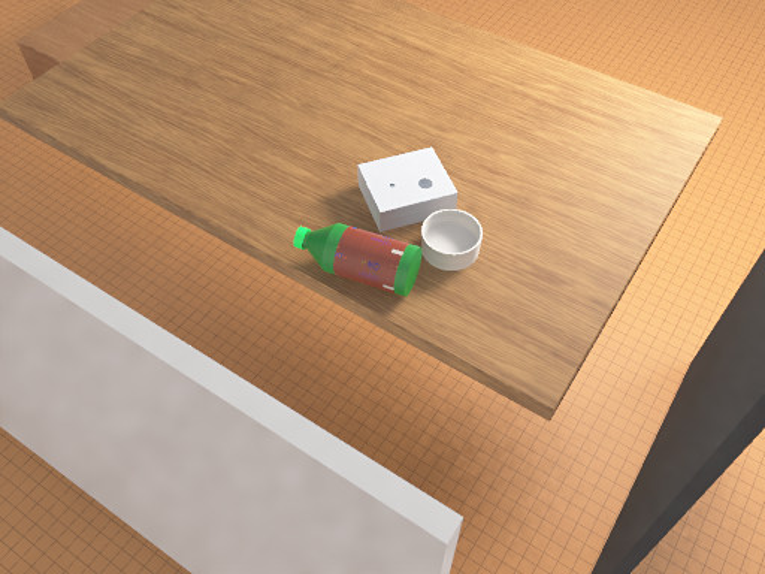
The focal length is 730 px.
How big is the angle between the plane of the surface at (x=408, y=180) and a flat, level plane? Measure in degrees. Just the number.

0

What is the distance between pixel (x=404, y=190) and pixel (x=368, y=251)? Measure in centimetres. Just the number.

15

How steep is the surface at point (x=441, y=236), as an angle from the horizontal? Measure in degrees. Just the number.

0

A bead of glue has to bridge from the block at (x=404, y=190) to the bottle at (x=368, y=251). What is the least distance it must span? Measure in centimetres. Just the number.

4

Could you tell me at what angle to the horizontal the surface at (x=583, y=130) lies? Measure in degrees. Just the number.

0

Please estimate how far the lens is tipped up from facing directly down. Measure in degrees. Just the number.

37

